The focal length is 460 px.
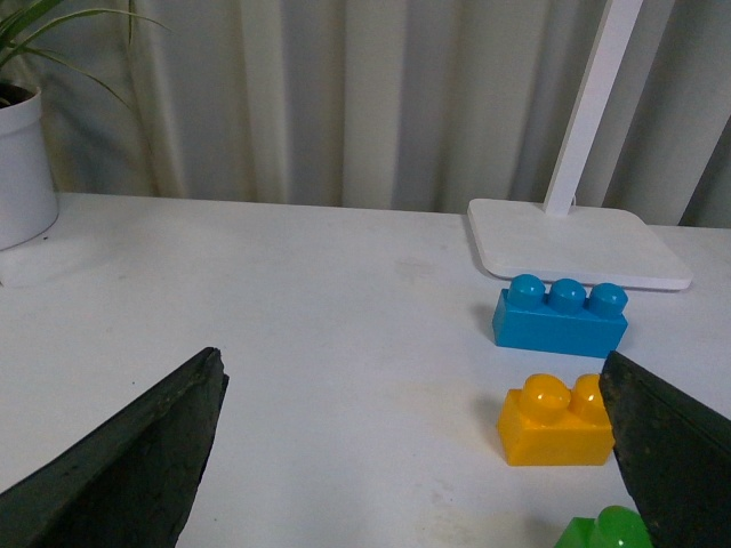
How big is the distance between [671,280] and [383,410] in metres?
0.347

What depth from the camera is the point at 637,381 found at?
8.7cm

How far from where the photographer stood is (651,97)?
1.950 feet

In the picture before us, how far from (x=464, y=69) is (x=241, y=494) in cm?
55.2

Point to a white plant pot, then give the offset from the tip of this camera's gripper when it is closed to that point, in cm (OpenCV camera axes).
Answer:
[23,171], offset (-36.9, -13.3, 37.2)

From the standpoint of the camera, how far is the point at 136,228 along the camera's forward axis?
1.780 feet

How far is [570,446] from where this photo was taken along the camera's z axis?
282 millimetres

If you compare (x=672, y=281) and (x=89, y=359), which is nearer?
(x=89, y=359)

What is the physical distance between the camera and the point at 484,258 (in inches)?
19.20

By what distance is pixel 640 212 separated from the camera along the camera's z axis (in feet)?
2.150

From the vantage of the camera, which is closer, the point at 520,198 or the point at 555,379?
the point at 555,379

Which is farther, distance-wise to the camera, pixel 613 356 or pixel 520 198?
pixel 520 198

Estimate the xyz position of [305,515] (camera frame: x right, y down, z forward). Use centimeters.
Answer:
(-3.4, 13.6, 26.2)

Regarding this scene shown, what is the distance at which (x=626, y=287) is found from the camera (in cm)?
47.5

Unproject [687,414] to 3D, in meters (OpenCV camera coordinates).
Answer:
(0.055, 0.023, 0.077)

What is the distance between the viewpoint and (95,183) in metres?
0.691

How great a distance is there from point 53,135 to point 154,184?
0.143 meters

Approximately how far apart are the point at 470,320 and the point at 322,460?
0.193 meters
